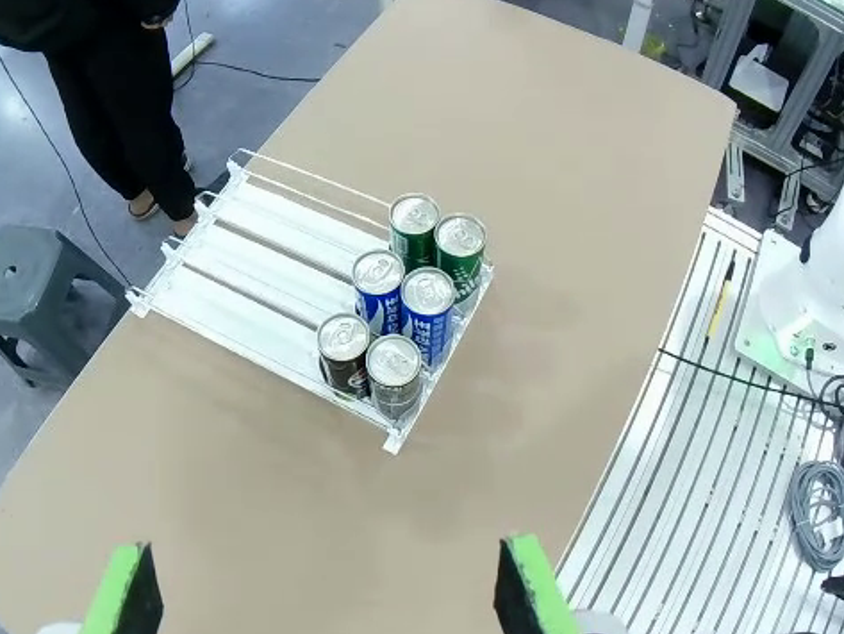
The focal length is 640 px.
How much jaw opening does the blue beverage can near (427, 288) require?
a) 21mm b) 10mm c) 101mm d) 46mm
d
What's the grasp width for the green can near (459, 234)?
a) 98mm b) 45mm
b
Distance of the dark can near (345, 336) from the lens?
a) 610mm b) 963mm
a
